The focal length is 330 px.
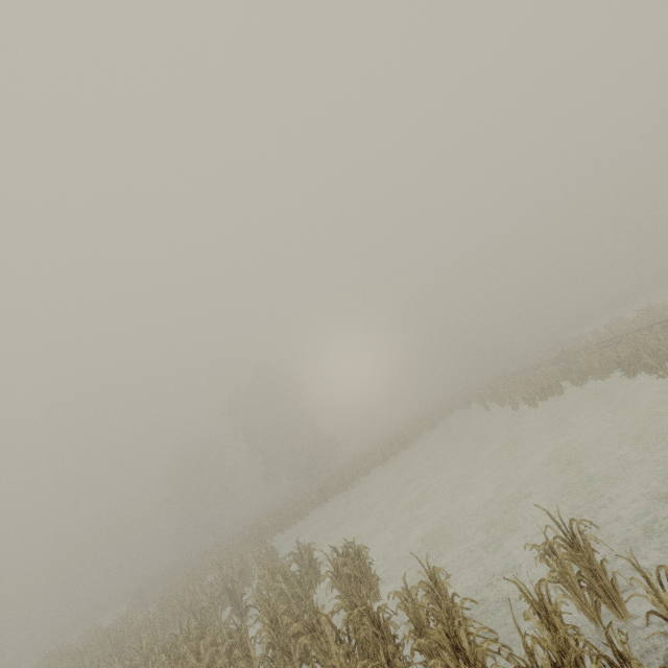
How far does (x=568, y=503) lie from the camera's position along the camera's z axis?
9328 millimetres

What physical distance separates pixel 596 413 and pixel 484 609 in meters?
11.7

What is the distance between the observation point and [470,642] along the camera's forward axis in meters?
4.68

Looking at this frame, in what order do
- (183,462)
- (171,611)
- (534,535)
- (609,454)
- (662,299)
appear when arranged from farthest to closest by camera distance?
1. (183,462)
2. (662,299)
3. (171,611)
4. (609,454)
5. (534,535)

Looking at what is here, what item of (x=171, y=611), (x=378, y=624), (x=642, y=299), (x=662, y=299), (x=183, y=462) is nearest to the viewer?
(x=378, y=624)

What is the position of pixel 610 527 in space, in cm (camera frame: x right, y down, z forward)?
(616, 432, 745)

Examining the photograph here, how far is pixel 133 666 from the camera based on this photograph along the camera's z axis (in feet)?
38.1

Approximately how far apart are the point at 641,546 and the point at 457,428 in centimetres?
2485

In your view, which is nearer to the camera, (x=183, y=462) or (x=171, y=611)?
(x=171, y=611)

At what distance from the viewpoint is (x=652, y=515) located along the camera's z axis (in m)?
7.09

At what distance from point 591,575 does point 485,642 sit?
2662 millimetres

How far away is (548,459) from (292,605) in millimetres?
10542

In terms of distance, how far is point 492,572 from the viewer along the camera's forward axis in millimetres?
8234

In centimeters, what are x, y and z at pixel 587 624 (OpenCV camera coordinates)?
(415, 477, 548)

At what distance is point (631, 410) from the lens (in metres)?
13.1

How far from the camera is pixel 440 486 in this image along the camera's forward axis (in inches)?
675

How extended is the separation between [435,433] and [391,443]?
472 cm

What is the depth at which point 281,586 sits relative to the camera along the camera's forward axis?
11055 mm

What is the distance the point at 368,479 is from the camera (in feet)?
99.8

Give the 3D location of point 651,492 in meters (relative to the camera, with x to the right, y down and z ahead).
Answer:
(7.45, 3.71, 7.83)

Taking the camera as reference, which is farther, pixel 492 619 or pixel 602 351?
pixel 602 351

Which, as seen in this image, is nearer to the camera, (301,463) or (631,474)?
(631,474)
